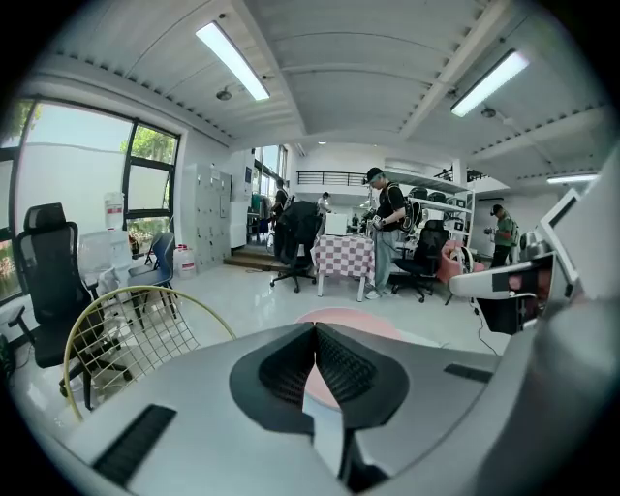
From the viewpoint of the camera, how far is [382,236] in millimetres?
1549

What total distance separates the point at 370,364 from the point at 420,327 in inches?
65.73

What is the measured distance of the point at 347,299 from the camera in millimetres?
1718

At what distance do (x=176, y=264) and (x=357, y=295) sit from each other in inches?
104.66

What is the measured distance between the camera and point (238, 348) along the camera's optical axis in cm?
7.5

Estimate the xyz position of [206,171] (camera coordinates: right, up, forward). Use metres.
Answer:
(-1.756, 1.333, 1.969)

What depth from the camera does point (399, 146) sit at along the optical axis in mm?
2203

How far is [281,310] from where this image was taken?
144.7 centimetres

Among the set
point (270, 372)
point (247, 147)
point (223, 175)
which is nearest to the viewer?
point (270, 372)

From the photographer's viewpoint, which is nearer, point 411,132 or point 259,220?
point 411,132

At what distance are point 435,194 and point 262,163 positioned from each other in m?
4.96

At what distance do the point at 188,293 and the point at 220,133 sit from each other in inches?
123.28

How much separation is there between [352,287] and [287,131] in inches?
124.26

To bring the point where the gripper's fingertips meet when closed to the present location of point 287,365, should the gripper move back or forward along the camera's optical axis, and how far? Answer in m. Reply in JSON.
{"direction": "back", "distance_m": 0.030}

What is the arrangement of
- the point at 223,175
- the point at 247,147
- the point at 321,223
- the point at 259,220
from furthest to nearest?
the point at 259,220, the point at 247,147, the point at 223,175, the point at 321,223

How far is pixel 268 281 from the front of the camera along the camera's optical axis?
6.841 ft

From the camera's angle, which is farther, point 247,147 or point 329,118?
point 247,147

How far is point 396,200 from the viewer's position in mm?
1355

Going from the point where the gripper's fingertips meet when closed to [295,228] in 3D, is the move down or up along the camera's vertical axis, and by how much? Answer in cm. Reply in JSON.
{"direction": "up", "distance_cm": 31.8}

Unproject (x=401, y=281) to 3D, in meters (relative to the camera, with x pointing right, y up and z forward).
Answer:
(1.364, -0.459, 2.004)

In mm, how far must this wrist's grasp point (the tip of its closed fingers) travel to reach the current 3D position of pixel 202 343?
1337

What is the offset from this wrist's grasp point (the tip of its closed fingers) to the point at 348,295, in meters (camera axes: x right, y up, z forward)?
(0.463, -0.524, 1.705)

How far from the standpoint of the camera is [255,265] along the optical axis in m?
2.54

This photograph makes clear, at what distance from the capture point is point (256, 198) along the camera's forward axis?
406.4 cm

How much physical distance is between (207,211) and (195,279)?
114.7 cm

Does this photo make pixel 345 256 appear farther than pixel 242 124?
No

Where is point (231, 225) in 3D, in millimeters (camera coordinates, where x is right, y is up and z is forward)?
(-1673, 542, 2792)
